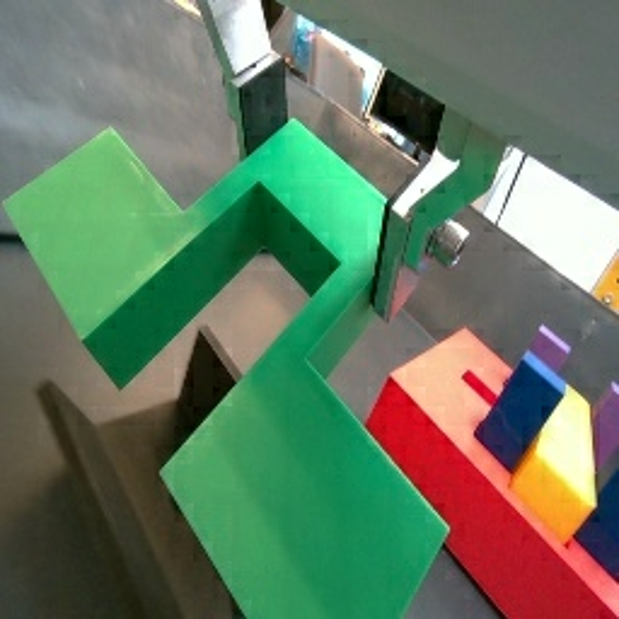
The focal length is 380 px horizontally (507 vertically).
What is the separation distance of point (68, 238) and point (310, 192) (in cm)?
8.0

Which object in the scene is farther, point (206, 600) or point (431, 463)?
point (431, 463)

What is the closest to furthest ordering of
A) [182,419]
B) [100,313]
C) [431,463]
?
[100,313], [182,419], [431,463]

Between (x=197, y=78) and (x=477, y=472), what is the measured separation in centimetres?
40.1

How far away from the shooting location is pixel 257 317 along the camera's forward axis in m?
0.362

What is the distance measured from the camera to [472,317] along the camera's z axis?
0.537 meters

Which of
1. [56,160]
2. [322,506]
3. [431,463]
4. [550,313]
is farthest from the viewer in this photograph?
[550,313]

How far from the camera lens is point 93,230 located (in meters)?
0.122

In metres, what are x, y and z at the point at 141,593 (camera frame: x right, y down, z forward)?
(-0.054, 0.072, 0.125)

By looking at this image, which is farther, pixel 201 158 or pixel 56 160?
pixel 201 158

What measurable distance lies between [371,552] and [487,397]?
1.068 ft

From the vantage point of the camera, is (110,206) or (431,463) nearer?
(110,206)

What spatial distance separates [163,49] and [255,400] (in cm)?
38.8

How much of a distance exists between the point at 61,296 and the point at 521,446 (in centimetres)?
28.2

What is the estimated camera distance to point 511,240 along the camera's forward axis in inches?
20.36

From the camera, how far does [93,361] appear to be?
9.14 inches

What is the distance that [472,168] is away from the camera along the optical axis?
0.085 meters

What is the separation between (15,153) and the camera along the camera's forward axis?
10.69 inches

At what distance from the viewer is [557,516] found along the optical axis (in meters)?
0.236

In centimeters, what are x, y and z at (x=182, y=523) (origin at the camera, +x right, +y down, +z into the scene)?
(-5.8, 7.8, 18.3)

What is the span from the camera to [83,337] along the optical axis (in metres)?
0.108

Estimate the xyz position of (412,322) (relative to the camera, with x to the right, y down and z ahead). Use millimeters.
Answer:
(163, 16, 561)

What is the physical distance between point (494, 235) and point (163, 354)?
1.525ft
